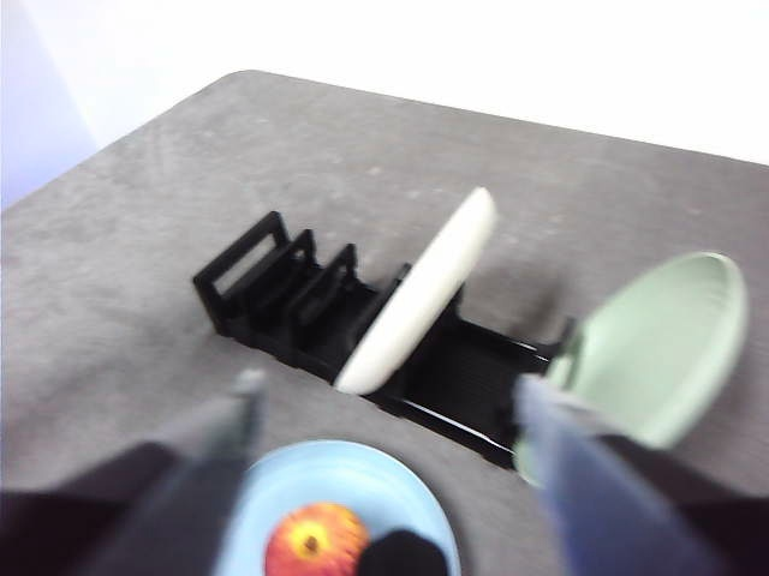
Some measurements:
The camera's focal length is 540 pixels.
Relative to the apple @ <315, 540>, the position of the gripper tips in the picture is higher.
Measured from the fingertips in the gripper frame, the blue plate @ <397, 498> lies 3 mm to the right, 229 mm down and 212 mm forward.
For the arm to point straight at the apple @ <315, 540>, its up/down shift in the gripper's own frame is 199 mm down.
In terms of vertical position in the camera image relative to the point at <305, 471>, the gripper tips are further up.
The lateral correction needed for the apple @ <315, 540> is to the left.
